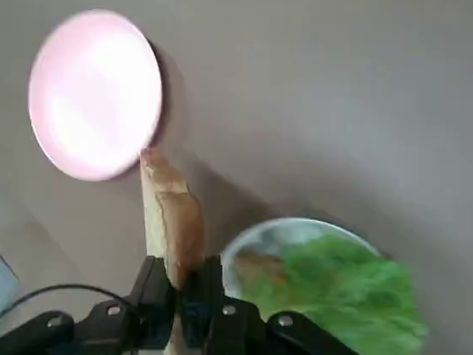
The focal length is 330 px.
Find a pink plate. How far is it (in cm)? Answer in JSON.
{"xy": [94, 79], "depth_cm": 41.8}
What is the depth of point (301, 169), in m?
0.331
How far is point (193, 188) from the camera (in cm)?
37.6
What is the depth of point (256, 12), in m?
0.342
